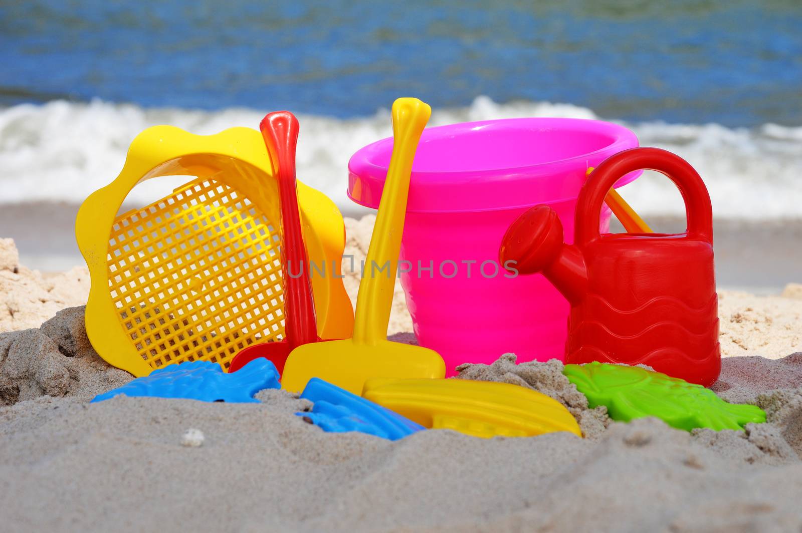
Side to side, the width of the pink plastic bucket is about seven inches.
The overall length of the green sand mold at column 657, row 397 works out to five inches.
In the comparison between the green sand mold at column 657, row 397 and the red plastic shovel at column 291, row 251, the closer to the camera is the green sand mold.
